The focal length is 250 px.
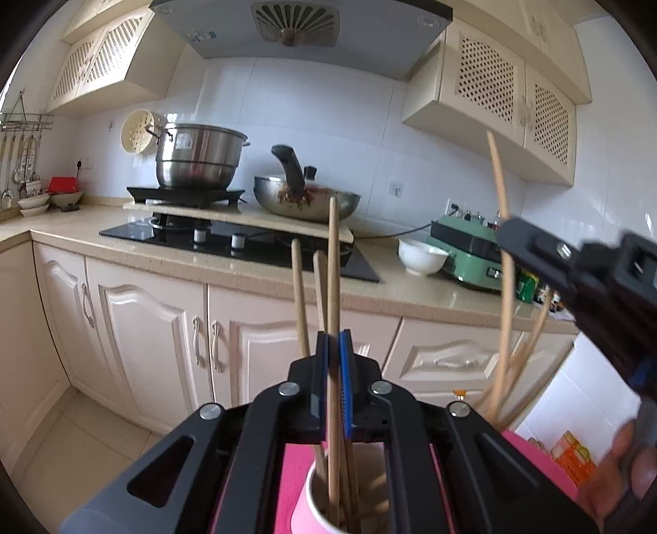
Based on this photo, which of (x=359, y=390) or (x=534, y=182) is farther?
(x=534, y=182)

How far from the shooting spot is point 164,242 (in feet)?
1.694

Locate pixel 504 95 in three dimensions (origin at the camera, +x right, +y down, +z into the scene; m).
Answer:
(0.606, -0.627, 0.554)

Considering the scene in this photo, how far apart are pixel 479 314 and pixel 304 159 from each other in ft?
2.675

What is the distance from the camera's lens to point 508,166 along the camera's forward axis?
894 millimetres

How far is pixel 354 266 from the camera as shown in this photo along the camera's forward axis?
0.619 meters

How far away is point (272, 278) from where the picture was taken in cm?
46.2

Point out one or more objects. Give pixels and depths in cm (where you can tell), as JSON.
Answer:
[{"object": "light wooden chopstick", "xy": [333, 287], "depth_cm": 13.8}, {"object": "pink-rimmed round paper cup", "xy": [314, 500]}]

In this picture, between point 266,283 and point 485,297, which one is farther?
point 485,297

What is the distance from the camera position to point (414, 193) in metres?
0.977

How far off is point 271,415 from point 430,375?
0.611 meters

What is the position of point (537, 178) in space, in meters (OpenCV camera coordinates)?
(0.982, -0.460, 0.829)

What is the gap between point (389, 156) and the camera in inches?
36.46

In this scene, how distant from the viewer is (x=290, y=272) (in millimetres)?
510

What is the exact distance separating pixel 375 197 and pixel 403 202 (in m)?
0.118

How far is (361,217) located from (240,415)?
0.984m

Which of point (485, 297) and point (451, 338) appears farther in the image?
point (485, 297)

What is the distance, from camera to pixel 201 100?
0.792 meters
